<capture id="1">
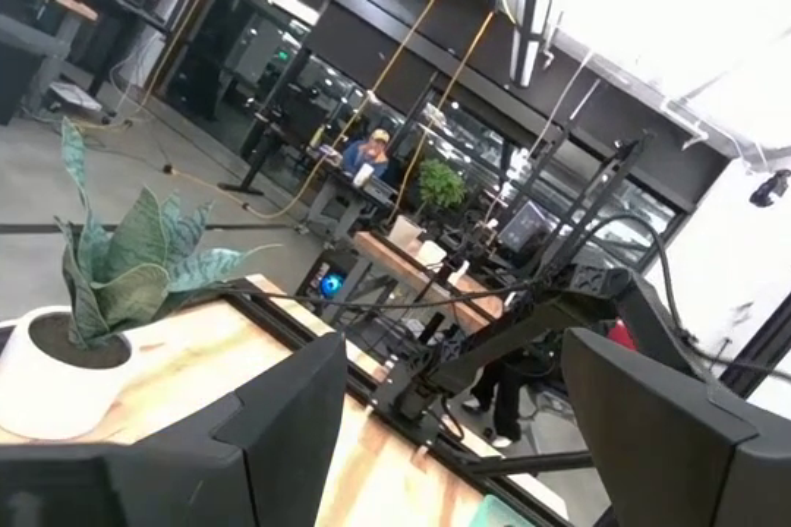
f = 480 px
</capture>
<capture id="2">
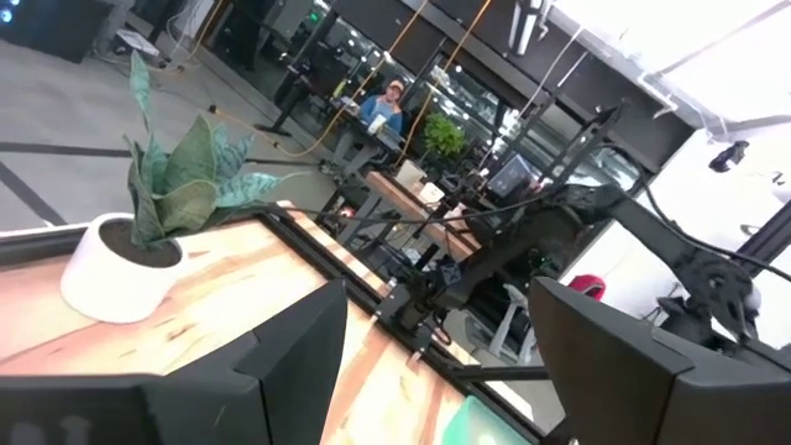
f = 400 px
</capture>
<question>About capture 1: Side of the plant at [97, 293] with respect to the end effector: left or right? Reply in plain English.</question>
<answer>For the plant at [97, 293], it's left.</answer>
